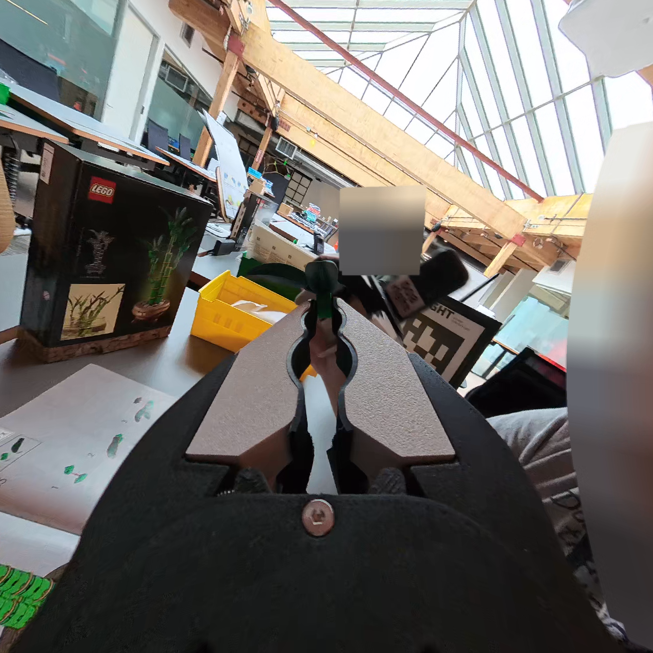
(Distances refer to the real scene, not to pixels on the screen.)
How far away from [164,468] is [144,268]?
1.413 ft

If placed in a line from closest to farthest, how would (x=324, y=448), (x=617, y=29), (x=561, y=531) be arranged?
(x=561, y=531) → (x=324, y=448) → (x=617, y=29)

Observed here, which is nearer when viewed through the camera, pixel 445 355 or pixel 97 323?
pixel 97 323

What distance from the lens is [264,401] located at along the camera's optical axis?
3.07 inches

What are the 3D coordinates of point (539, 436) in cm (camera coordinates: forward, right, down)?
(35.3, 27.5, 14.2)

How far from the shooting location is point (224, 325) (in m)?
0.563

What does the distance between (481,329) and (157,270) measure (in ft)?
2.095

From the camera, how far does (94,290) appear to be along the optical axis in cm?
36.0

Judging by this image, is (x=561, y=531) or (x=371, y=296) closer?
(x=371, y=296)

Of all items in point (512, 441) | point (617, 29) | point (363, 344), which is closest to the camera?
point (363, 344)

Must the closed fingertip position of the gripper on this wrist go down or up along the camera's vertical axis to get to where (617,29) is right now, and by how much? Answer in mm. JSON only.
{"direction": "up", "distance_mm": 1570}

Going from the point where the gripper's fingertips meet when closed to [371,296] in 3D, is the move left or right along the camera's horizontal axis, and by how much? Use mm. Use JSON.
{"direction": "right", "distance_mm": 44}

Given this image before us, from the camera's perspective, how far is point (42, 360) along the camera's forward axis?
359mm

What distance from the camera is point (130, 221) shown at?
0.351 meters

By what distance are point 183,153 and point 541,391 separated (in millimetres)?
6027

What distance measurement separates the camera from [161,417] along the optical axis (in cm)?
7.4

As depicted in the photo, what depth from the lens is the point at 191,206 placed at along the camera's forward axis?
41.7 centimetres

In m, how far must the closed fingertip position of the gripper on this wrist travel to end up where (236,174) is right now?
1.495

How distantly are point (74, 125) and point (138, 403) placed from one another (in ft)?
7.920

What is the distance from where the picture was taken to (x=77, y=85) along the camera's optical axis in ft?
13.658

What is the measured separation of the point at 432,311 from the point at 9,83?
2648 millimetres

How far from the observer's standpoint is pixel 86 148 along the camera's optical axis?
187.0cm

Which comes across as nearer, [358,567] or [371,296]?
[358,567]

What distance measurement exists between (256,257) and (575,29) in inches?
91.26

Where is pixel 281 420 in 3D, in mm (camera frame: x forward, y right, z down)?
(73, -12, 25)

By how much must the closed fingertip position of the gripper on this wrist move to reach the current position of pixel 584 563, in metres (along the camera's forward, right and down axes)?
(0.113, 0.250, 0.244)

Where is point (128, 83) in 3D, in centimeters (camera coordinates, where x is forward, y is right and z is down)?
(497.9, -360.0, -442.2)
